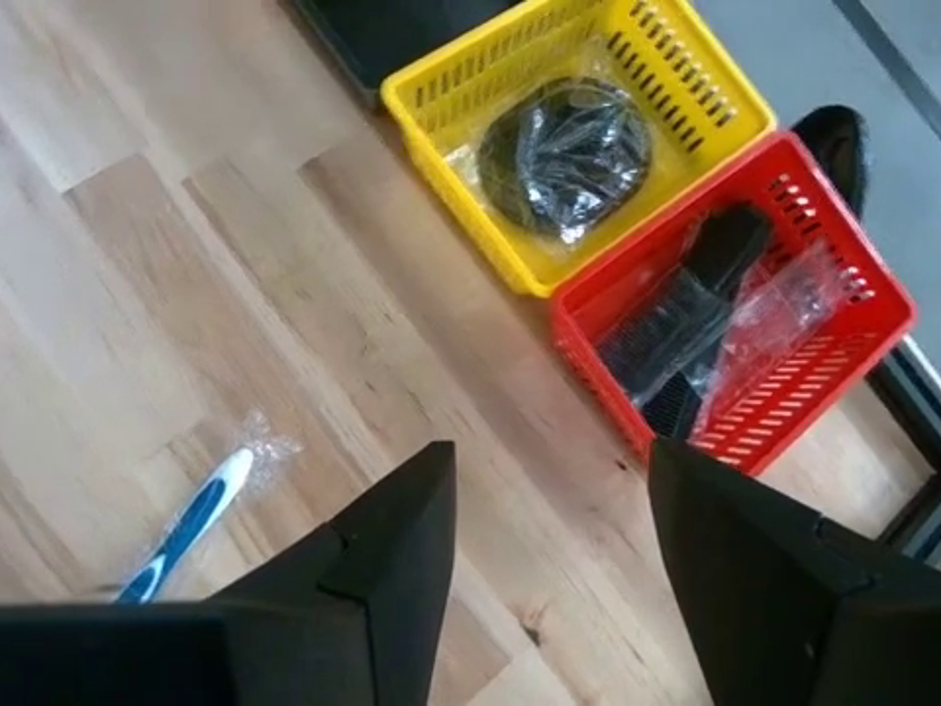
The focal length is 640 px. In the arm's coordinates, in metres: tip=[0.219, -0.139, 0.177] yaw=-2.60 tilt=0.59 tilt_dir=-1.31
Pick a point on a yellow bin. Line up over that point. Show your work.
Yellow bin: pixel (661, 51)
Spot straight below the gripper: (449, 476)
Offset right in the image ≈ 0.099 m
Offset up in the image ≈ 0.210 m
Image right, in the arm's axes = (cos(yaw), sin(yaw)) = (cos(-2.60), sin(-2.60)) = (-0.857, -0.516)
Image up, in the arm's axes = (-sin(yaw), cos(yaw)) = (0.516, -0.857)
Move = offset right * image right + offset up * image up = 0.099 * (-0.857, -0.516) + 0.210 * (0.516, -0.857) = (0.024, -0.231) m
Target = tip + move = (0.219, -0.139) + (0.024, -0.231) = (0.243, -0.370) m
Length of the move = sqrt(0.024^2 + (-0.231)^2) = 0.232 m
Already lined up (within 0.02 m)? 0.232 >= 0.02, so no
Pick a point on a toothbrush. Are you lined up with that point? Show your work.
Toothbrush: pixel (226, 481)
Spot straight below the gripper: (449, 476)
Offset right in the image ≈ -0.096 m
Offset up in the image ≈ -0.003 m
Image right, in the arm's axes = (cos(yaw), sin(yaw)) = (cos(-2.60), sin(-2.60)) = (-0.857, -0.516)
Image up, in the arm's axes = (-sin(yaw), cos(yaw)) = (0.516, -0.857)
Move = offset right * image right + offset up * image up = -0.096 * (-0.857, -0.516) + (-0.003) * (0.516, -0.857) = (0.081, 0.052) m
Target = tip + move = (0.219, -0.139) + (0.081, 0.052) = (0.300, -0.087) m
Length of the move = sqrt(0.081^2 + 0.052^2) = 0.096 m
Lined up (within 0.02 m)? 0.096 >= 0.02, so no
